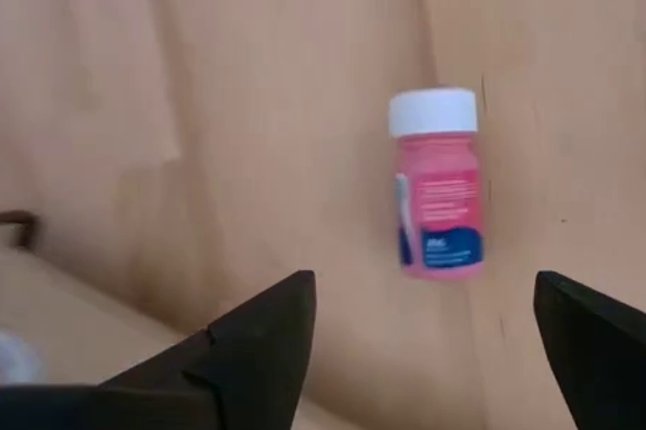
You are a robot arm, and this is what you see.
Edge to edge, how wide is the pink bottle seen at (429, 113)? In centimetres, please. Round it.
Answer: about 3 cm
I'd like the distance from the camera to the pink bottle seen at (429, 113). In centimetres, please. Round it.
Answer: about 19 cm
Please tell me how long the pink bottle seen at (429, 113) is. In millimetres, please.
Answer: about 78 mm
